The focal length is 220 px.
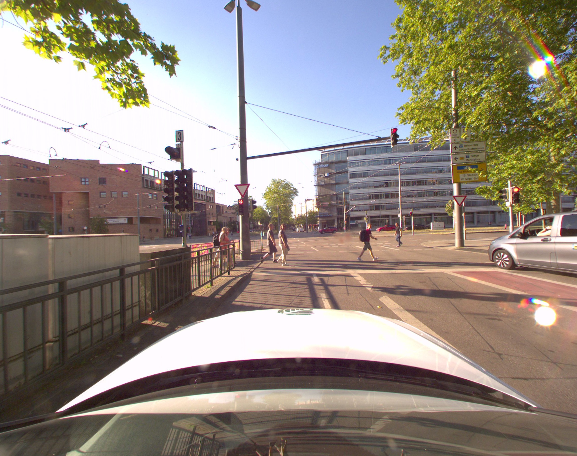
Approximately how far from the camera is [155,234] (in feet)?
202

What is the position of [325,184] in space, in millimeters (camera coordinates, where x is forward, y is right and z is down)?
(66571, 10046, -12980)

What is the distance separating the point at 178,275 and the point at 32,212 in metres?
80.9

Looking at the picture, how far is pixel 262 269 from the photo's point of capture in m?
8.13

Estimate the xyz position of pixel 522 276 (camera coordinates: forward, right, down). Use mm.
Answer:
(6243, 6642, 1426)

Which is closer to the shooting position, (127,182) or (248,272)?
(248,272)

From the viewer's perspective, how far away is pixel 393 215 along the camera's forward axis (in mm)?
63335

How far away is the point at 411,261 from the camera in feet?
31.5

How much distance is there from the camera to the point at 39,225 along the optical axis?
55.5m

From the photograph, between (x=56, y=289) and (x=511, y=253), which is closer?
(x=56, y=289)

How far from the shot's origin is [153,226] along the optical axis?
6110 cm

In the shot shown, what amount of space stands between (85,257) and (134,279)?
0.65m

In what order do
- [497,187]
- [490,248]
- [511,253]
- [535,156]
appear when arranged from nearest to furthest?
[511,253] < [490,248] < [535,156] < [497,187]

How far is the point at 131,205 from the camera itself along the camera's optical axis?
56.6 meters

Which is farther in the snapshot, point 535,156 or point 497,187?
point 497,187

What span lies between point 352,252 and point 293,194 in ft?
195

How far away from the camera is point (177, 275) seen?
4.28 metres

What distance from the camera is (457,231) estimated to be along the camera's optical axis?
93.6ft

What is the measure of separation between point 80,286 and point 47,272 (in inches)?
12.3

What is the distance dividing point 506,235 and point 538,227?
0.93m

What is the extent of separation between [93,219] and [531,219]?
67.5 meters

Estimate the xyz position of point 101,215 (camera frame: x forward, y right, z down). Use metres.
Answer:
(55.47, -49.15, -2.89)

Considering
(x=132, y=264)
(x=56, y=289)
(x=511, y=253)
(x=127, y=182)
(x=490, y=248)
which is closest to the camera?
(x=56, y=289)
